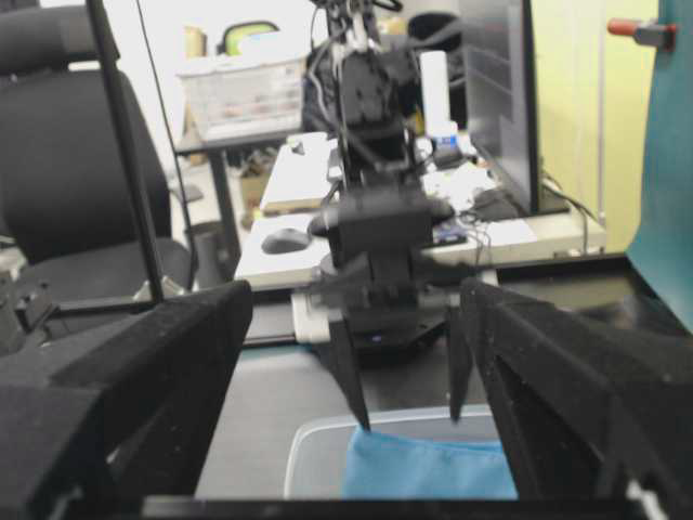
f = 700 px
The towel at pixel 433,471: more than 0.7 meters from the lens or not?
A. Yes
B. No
B

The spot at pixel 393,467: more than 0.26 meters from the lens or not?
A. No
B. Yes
B

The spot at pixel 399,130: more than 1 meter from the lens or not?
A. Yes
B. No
B

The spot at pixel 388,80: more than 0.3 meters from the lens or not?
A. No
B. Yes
B

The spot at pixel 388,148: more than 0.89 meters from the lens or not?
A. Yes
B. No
B

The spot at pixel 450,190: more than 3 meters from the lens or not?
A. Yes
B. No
B

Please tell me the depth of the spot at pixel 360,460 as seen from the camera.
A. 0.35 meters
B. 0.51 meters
B

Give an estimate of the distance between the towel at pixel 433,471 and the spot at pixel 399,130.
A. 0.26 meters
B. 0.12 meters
A

